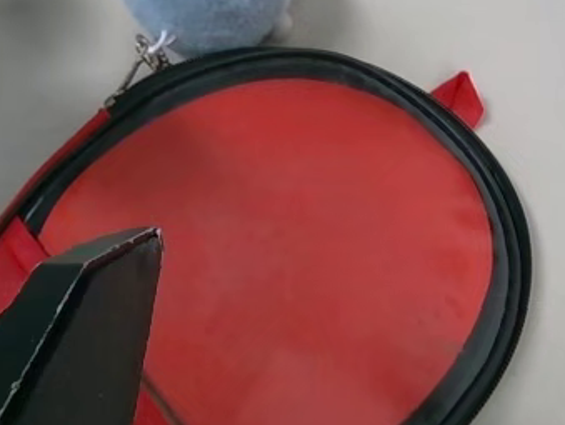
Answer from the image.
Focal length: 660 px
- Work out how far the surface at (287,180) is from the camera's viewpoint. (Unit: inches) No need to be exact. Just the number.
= 10
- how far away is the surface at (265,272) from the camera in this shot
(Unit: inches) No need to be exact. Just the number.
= 10
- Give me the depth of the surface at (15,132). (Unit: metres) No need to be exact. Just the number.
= 0.27
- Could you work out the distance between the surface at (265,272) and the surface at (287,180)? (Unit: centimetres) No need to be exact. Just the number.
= 4
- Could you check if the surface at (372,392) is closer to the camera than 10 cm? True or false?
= false
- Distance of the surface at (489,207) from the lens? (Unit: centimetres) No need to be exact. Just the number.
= 25
